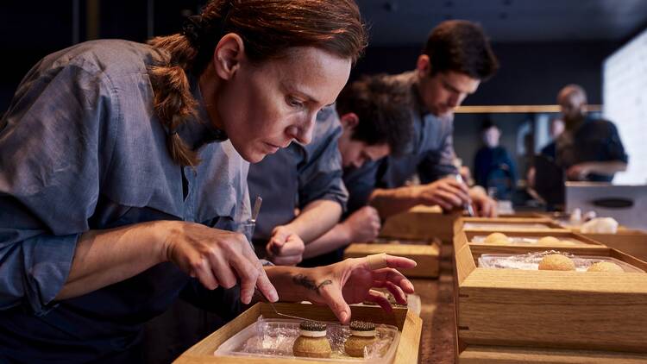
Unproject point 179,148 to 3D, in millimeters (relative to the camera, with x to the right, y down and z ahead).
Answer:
(-268, -62, 1229)

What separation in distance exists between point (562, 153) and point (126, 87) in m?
5.59

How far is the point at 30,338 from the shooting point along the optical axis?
122 centimetres

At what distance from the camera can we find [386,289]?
1248 millimetres

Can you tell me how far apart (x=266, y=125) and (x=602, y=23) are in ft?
28.9

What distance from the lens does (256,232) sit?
231 centimetres

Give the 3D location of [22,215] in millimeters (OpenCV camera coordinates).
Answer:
(-475, 52, 1048)

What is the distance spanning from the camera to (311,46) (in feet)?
3.75

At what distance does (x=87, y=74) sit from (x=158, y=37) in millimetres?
344

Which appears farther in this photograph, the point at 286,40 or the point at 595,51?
the point at 595,51

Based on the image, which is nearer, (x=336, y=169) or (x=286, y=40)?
(x=286, y=40)

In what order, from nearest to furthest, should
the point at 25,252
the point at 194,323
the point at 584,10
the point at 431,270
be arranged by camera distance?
the point at 25,252 → the point at 194,323 → the point at 431,270 → the point at 584,10

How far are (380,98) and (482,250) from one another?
4.86 ft

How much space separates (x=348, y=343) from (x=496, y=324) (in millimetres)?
223

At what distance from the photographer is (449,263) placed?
2.51 metres

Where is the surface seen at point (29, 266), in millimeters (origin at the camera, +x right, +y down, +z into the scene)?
(-461, 133, 1041)

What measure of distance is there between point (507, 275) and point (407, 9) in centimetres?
781

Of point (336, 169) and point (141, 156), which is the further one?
point (336, 169)

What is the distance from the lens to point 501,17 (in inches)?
340

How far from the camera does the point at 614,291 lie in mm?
825

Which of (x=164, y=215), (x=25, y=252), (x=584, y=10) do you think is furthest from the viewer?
(x=584, y=10)

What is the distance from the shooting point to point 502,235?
157cm

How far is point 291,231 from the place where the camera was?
1938mm
